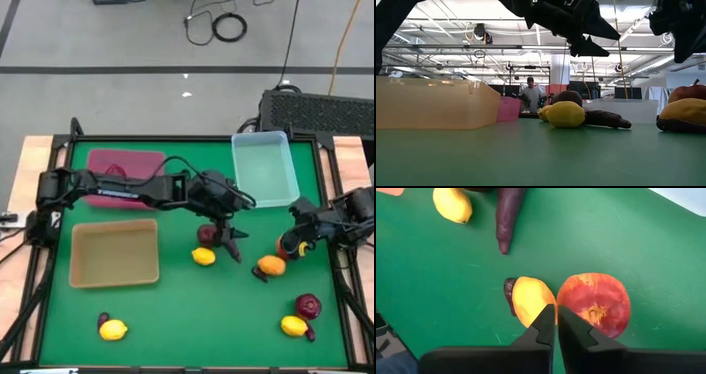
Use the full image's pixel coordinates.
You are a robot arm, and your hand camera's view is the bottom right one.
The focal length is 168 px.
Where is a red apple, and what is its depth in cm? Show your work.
Location: (596, 301)
Opposite edges: (568, 279), (629, 318)
Span in the image = √((629 - 568)² + (318 - 279)²) = 72 px
Real span ≈ 6.7 cm
Depth = focal length × real span / span in the image = 168 × 6.7 / 72 = 15.6 cm
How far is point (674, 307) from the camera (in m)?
0.199
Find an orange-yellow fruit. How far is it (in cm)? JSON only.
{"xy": [529, 297], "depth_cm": 20.2}
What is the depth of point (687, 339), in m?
0.197
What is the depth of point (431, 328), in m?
0.321
